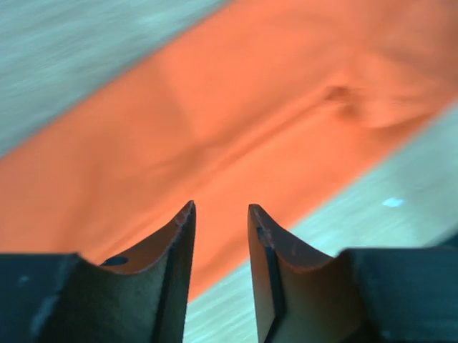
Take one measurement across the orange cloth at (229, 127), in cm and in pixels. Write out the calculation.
Real span ≈ 21.5 cm
Edges: (170, 43), (296, 220)
Span in the image = sqrt((296 - 170)^2 + (220 - 43)^2) = 217 px
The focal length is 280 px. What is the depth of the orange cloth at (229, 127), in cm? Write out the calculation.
Distance from the camera = focal length * real span / span in the image = 280 * 21.5 / 217 = 27.7 cm
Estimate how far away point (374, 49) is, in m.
0.28
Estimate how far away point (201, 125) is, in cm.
25.7
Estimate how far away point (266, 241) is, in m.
0.09
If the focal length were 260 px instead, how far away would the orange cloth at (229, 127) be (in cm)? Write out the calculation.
Distance from the camera = focal length * real span / span in the image = 260 * 21.5 / 217 = 25.8 cm
